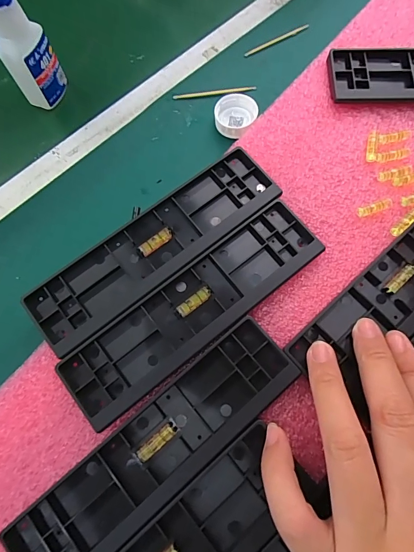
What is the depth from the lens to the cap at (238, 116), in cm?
24.9
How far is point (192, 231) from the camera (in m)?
0.199
